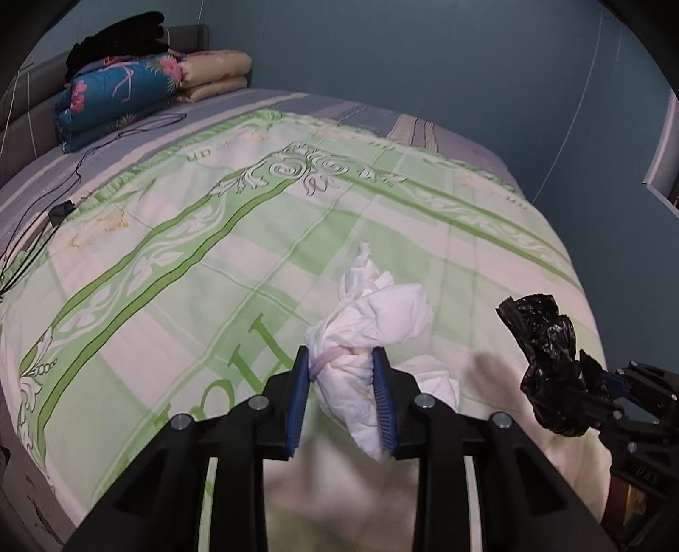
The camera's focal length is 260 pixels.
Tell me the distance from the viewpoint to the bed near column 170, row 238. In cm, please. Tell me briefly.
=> Its depth is about 26.3 cm.
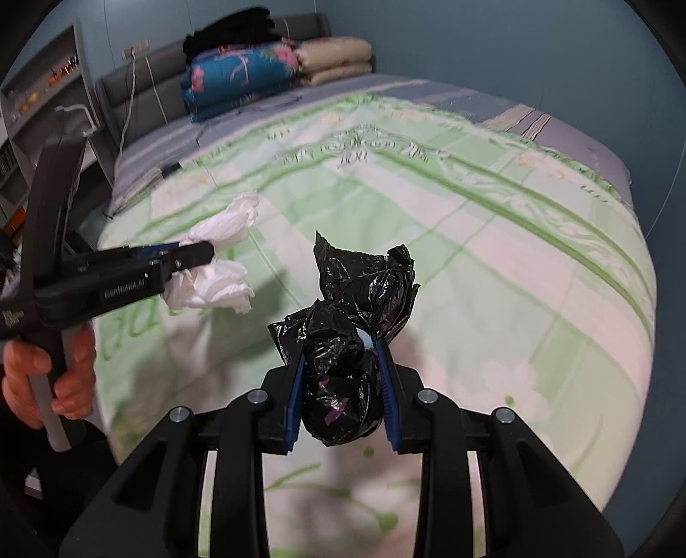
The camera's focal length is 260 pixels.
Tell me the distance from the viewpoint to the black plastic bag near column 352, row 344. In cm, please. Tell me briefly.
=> Its depth is about 11.3 cm.
